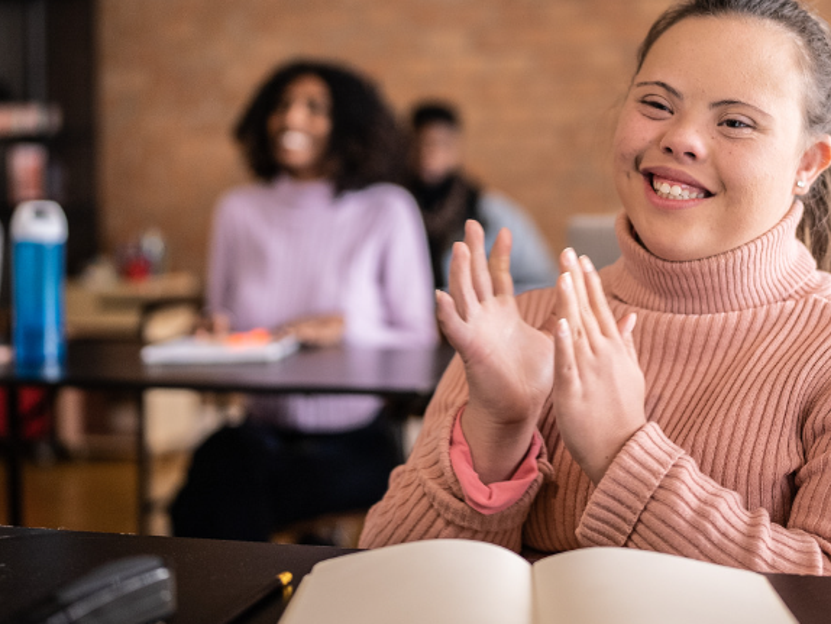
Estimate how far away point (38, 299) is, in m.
2.21
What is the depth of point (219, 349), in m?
2.19
